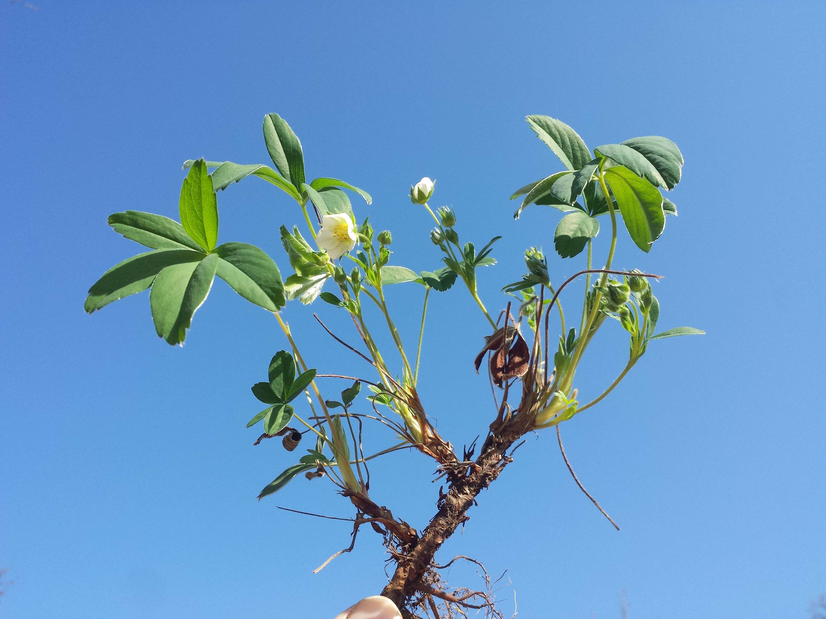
Depth estimate for the green leaflet at 135,276, please. Report lengths in inches. A rough figure will do. Reply in plain English.
Looking through the camera, the green leaflet at 135,276 is about 8 inches away.
How long is it, the woody brown stem at 453,512? Report lengths in inches. A rough figure will do. Reply in plain English.
Lengthwise, the woody brown stem at 453,512 comes in at around 4 inches.
Give me the longest visible dimension of the dead twig at 579,484. Report lengths in inches. A rough figure will do. Reply in plain English.
Along its longest axis, the dead twig at 579,484 measures 2 inches.
